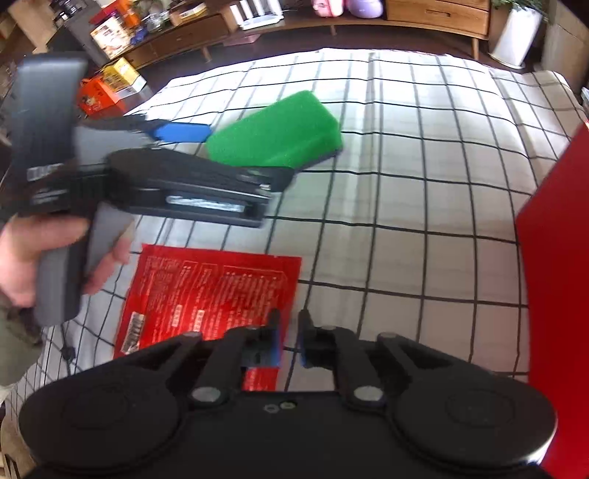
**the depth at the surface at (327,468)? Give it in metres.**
That's 0.036 m.

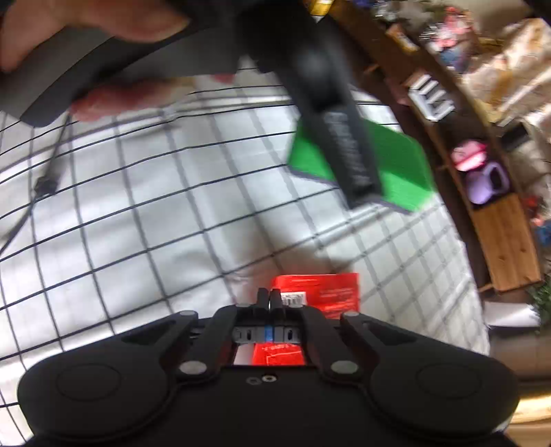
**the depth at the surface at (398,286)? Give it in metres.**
That's 0.239 m.

